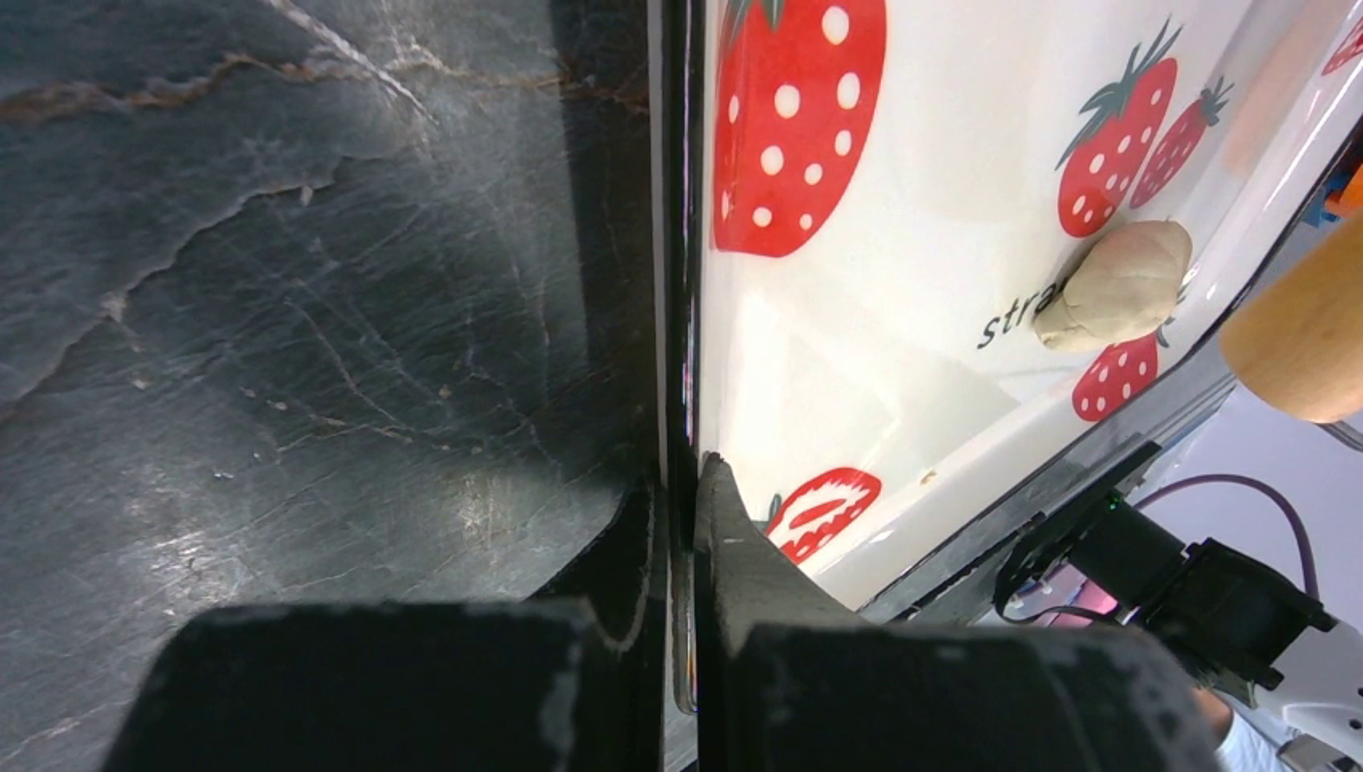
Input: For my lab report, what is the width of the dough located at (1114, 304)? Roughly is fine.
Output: approximately 32 mm
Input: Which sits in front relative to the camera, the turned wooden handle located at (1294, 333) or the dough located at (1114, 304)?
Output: the turned wooden handle
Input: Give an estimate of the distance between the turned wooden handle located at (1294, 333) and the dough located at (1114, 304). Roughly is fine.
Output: approximately 45 mm
